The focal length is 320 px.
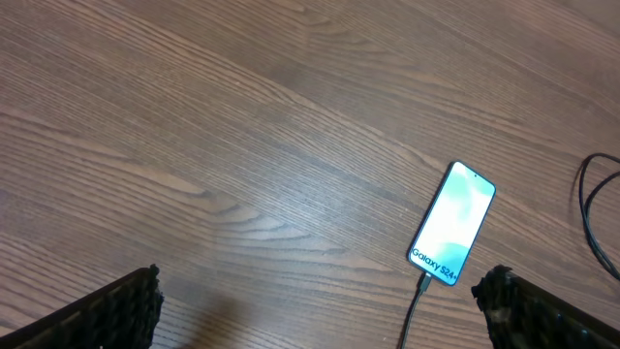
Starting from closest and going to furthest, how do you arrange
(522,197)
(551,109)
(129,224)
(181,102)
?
(129,224), (181,102), (522,197), (551,109)

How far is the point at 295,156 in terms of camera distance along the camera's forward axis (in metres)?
0.399

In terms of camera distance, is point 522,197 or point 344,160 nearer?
point 344,160

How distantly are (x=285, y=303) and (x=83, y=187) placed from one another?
26.1 cm

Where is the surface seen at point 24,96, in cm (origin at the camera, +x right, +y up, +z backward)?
(-31.8, 8.7, -34.7)

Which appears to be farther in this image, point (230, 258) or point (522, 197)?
point (522, 197)

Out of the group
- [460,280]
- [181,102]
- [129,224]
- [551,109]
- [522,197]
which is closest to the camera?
[129,224]

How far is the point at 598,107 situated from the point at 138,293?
0.702m

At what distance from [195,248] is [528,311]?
13.47 inches

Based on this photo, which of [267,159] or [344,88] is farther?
[344,88]

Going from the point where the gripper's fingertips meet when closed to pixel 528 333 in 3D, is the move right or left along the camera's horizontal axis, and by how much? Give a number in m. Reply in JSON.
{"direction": "right", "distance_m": 0.054}

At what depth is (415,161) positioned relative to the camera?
433mm

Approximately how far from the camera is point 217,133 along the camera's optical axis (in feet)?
1.258

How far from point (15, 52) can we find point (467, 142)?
0.577 m

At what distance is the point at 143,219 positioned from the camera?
0.352 m

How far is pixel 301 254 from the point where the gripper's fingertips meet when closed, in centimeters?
29.3

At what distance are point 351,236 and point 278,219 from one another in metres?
0.094

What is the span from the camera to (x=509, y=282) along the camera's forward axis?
0.081m

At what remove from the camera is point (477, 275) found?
425 mm

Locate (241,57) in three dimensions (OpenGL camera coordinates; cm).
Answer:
(-8.9, 15.1, -40.6)

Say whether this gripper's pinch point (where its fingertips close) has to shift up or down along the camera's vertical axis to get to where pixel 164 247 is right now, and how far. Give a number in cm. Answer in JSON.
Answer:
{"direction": "down", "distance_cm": 4.8}

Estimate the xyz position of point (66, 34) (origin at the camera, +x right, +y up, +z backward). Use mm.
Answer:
(-287, 165, -366)

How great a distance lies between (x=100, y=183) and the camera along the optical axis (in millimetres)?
348

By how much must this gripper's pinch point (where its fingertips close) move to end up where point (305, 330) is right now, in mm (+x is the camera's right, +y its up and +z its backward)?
(-5, -148, -273)

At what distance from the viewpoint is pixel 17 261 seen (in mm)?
322

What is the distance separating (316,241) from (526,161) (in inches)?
13.67

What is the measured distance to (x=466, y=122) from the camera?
462mm
